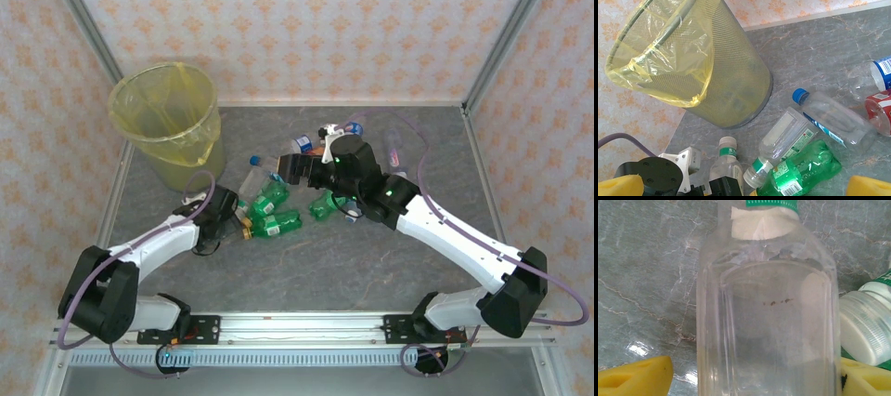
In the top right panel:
Horizontally, the blue-labelled bottle at pixel (x=890, y=69) is offset from the gripper to the right.
Centering the tool tip on the green bottles at pixel (x=799, y=175) calls for a sideways translation of eight centimetres right.
The approach depth from the fingertips to the blue-labelled bottle at pixel (x=890, y=69) is about twenty-four centimetres.
To grasp the bin at pixel (x=732, y=89), the jaws have to slide left.
